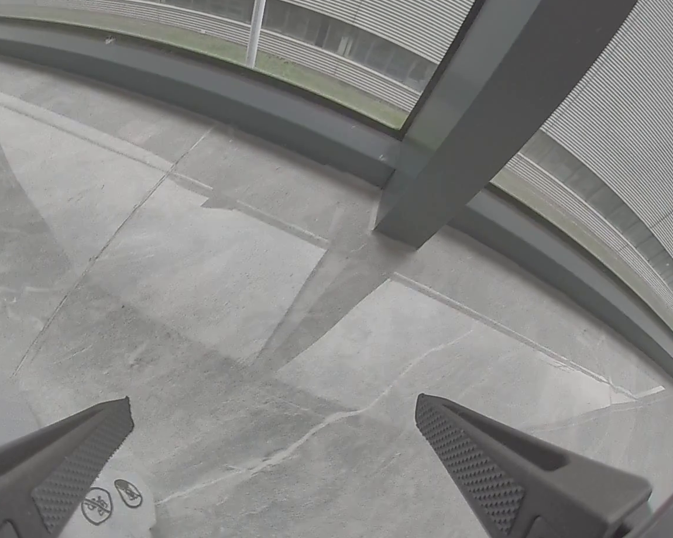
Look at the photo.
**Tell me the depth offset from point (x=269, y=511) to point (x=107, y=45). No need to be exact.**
Point (x=107, y=45) sits 13 cm further back.

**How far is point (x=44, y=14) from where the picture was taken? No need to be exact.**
31 cm.

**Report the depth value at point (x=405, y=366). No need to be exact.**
Its depth is about 33 cm.

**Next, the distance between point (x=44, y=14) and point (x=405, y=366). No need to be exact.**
I get 91 cm.

